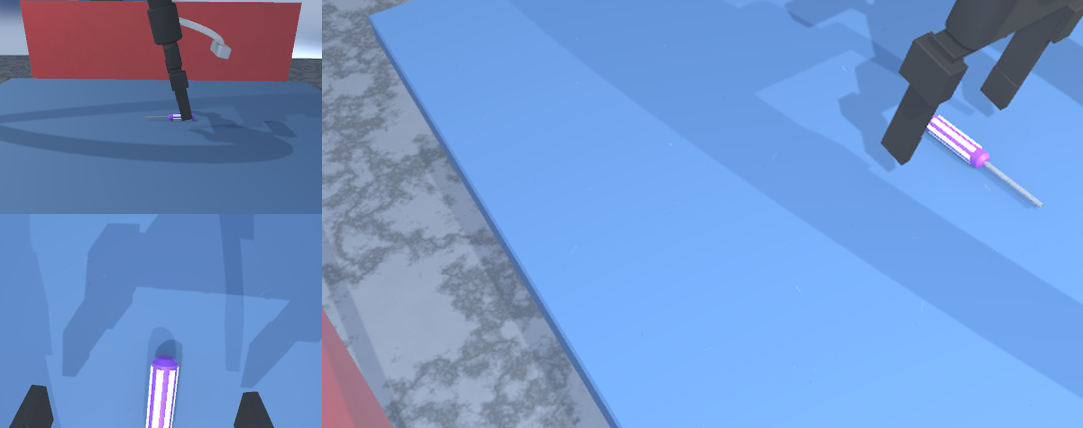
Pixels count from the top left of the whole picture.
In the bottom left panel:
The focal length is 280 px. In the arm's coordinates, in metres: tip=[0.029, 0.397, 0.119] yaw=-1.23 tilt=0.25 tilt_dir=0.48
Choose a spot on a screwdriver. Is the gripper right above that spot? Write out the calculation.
Screwdriver: at (160, 410)
Spot straight below the gripper: (146, 389)
Gap right in the picture: about 0.008 m
Gap up in the picture: about -0.006 m
Picture right, in the arm's axes = (cos(yaw), sin(yaw)) = (cos(-1.23), sin(-1.23)) = (0.334, -0.942)
Picture up, in the arm's axes = (-sin(yaw), cos(yaw)) = (0.942, 0.334)
Move = gap right * picture right + gap up * picture up = 0.008 * (0.334, -0.942) + (-0.006) * (0.942, 0.334) = (-0.003, -0.010) m
New position = tip + move = (0.029, 0.397) + (-0.003, -0.010) = (0.026, 0.387) m
Length of the move = sqrt((-0.003)^2 + (-0.010)^2) = 0.010 m
Lined up (within 0.02 m)? 0.010 < 0.02, so yes
